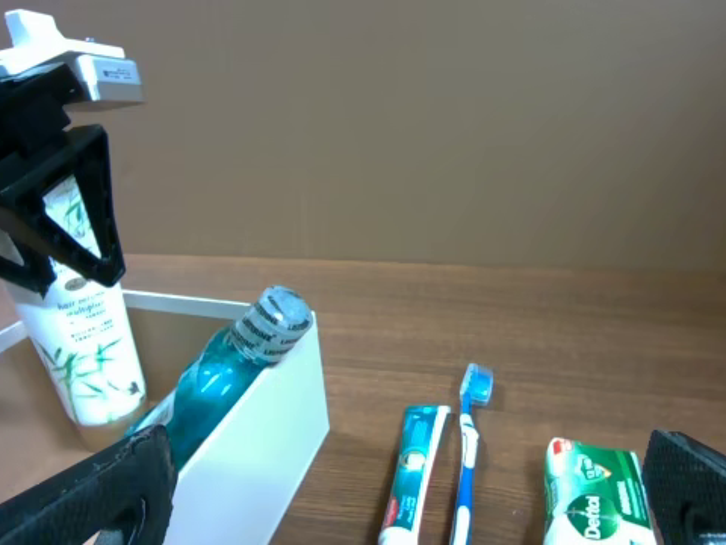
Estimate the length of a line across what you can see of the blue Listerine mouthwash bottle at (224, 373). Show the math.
Physical size ≈ 3.1 cm
Opposite edges: (202, 353), (244, 392)
Apparent size = √((244 − 202)² + (392 − 353)²) = 57 px
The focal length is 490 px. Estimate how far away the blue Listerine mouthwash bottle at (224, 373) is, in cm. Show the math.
Distance from the camera = focal length × physical size / apparent size = 490 × 3.1 / 57 = 26.6 cm
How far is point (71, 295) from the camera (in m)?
0.300
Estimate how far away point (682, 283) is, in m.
0.577
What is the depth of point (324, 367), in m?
0.439
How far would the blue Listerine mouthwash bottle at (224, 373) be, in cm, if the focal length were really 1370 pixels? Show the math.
Distance from the camera = focal length × physical size / apparent size = 1370 × 3.1 / 57 = 74.5 cm
